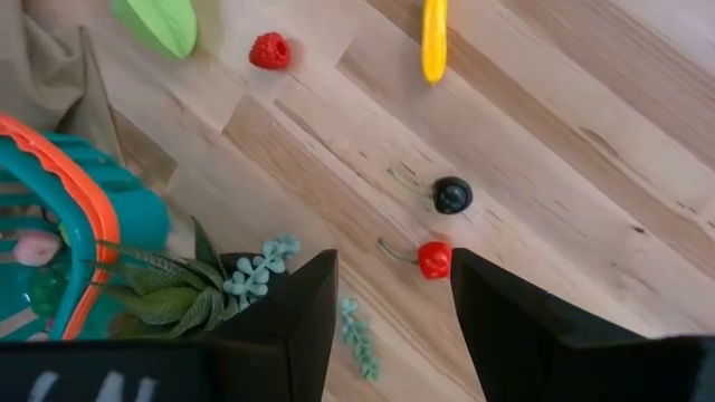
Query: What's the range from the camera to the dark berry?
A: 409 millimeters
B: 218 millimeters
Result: B: 218 millimeters
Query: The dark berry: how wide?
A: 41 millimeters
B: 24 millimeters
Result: B: 24 millimeters
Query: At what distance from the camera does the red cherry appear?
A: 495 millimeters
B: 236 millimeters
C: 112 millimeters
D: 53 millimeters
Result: B: 236 millimeters
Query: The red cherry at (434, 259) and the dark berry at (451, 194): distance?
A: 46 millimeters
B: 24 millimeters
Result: A: 46 millimeters
